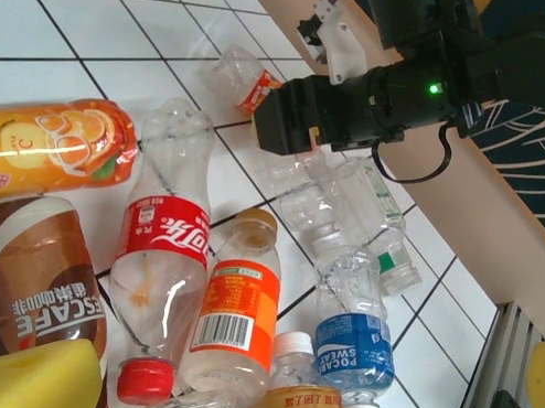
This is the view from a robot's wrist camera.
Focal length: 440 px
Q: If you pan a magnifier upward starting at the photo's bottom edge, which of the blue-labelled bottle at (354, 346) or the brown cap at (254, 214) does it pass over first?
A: the blue-labelled bottle
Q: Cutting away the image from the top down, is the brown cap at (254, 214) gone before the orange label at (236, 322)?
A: yes
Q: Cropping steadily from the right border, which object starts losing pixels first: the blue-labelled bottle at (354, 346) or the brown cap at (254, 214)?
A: the blue-labelled bottle
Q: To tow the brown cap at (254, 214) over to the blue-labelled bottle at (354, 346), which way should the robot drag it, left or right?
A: right
